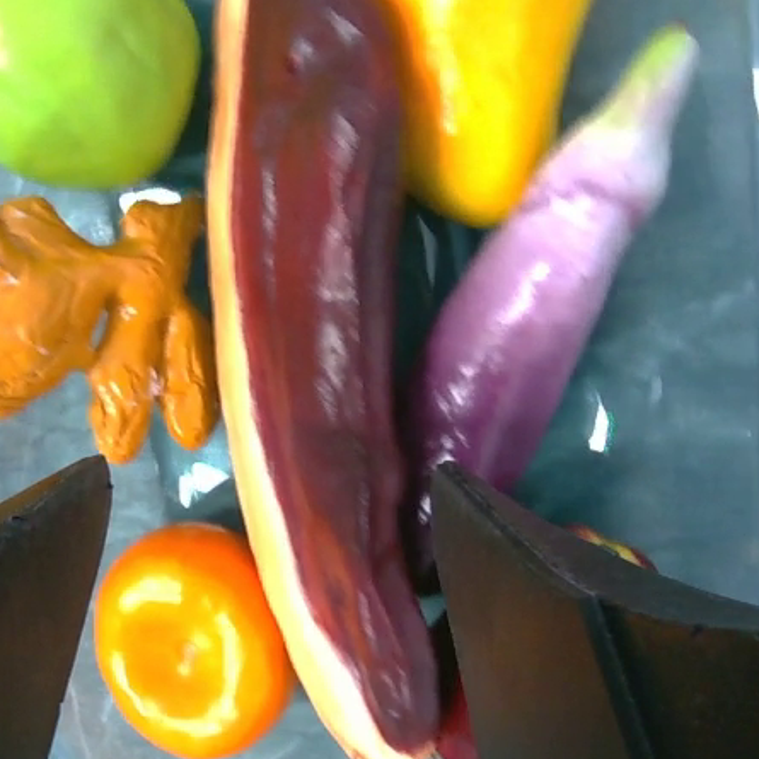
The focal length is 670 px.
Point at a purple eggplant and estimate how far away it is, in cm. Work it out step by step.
Location: (512, 328)
Edge pixels: (408, 541), (663, 29)
Apparent size = √((663 − 408)² + (541 − 29)²) = 572 px
Actual size ≈ 16.8 cm
Distance = focal length × actual size ÷ apparent size = 670 × 16.8 ÷ 572 = 19.7 cm
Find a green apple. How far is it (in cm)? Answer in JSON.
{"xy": [69, 79], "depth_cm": 18.5}
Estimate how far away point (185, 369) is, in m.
0.244
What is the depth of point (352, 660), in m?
0.188
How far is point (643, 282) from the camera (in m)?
0.210
